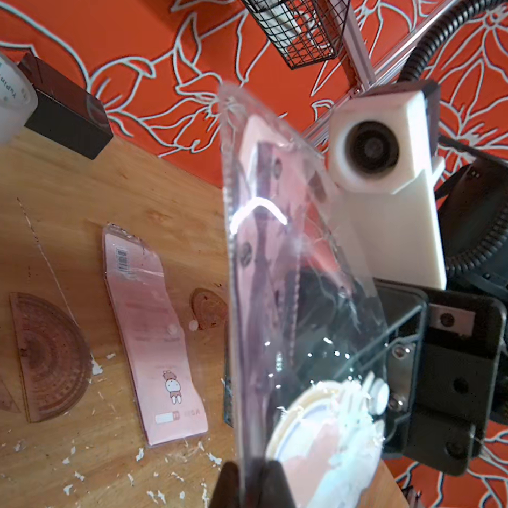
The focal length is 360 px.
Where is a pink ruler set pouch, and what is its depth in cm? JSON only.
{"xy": [171, 407], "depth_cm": 34.3}
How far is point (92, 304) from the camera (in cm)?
34.8
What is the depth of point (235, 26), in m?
0.58
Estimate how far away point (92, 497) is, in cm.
24.8
